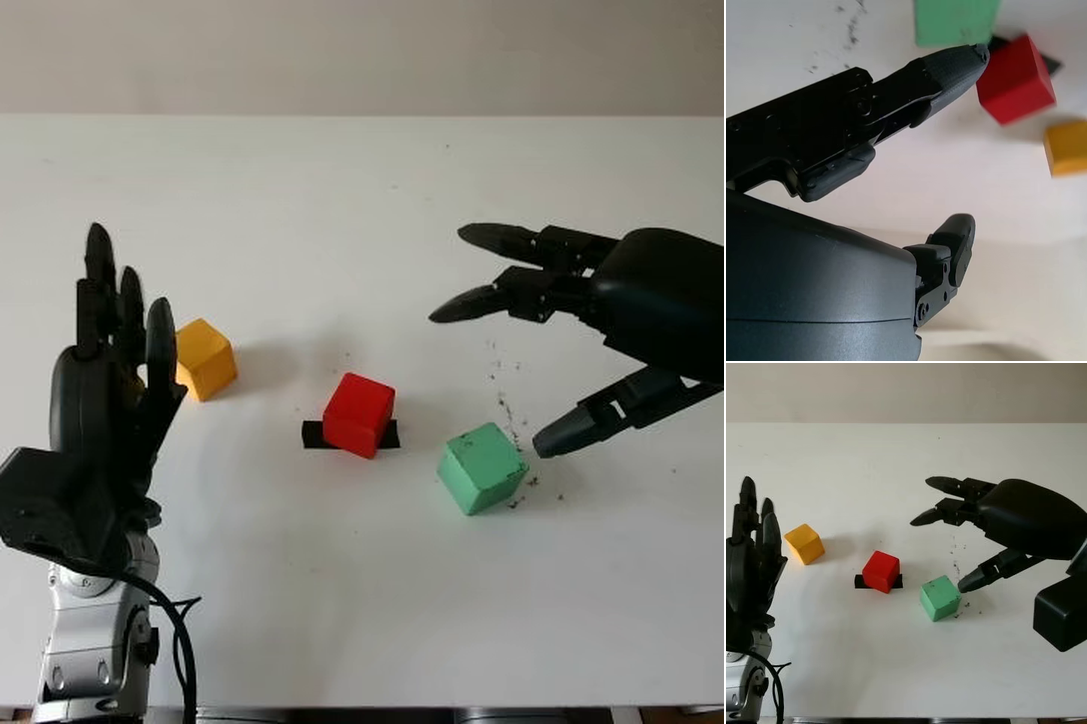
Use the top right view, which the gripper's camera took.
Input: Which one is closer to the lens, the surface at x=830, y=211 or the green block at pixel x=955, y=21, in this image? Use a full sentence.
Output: Of the green block at pixel x=955, y=21 and the surface at x=830, y=211, the one nearer the lens is the green block at pixel x=955, y=21.
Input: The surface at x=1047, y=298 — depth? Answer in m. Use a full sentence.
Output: The distance from the camera to the surface at x=1047, y=298 is 0.941 metres.
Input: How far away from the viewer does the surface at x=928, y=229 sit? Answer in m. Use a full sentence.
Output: From the lens, the surface at x=928, y=229 is about 0.753 metres away.
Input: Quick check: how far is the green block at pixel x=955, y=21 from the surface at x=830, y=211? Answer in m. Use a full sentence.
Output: Taking depth into account, the green block at pixel x=955, y=21 and the surface at x=830, y=211 are 0.506 metres apart.
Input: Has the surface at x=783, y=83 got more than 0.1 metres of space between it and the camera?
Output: yes
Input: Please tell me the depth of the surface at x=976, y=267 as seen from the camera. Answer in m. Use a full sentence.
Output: The range from the camera to the surface at x=976, y=267 is 0.892 metres.
